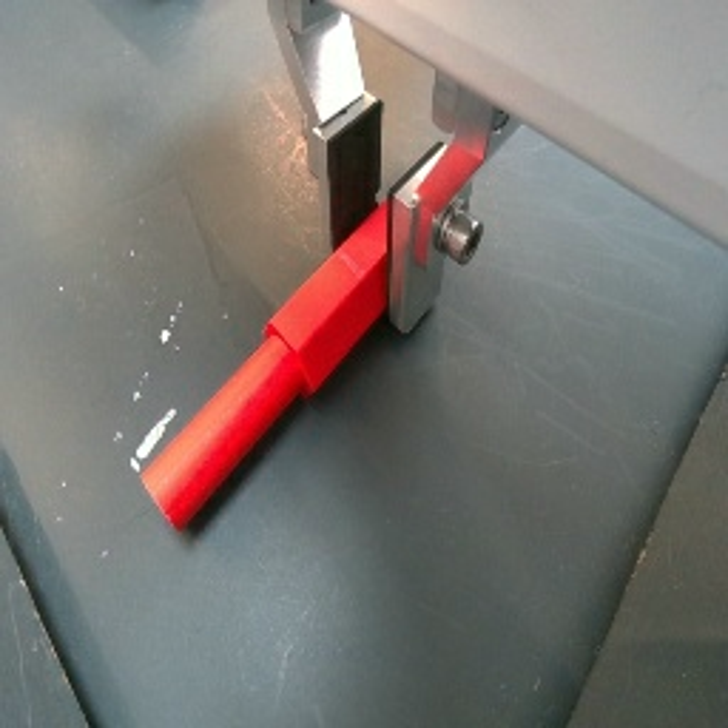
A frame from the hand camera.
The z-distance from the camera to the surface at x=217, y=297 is 15.3 cm.
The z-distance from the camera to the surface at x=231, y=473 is 12.8 cm.
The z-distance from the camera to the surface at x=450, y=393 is 13.8 cm.
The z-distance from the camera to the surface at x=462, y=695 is 10.5 cm.
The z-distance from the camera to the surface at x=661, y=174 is 5.7 cm.
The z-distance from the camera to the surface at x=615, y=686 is 9.6 cm.
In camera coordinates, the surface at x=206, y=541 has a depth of 12.0 cm.
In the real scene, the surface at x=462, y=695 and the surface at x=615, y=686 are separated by 3.3 cm, point to point.
